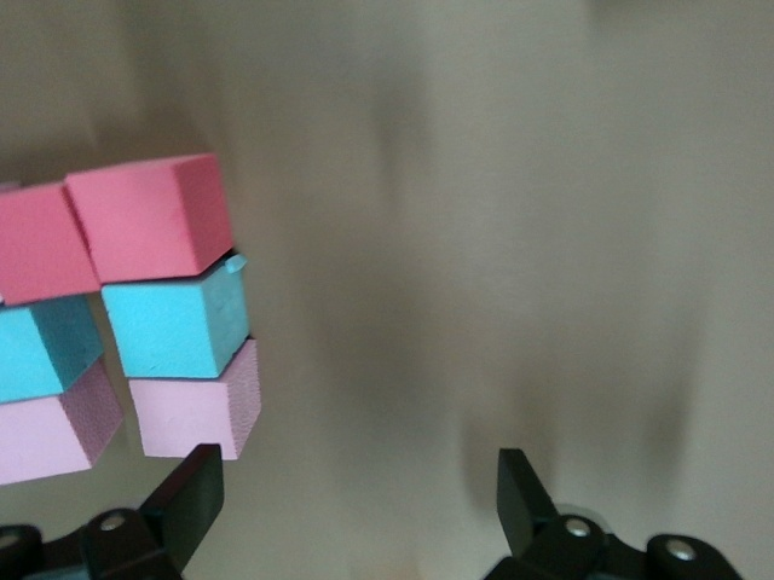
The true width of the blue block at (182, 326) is 3.2 inches.
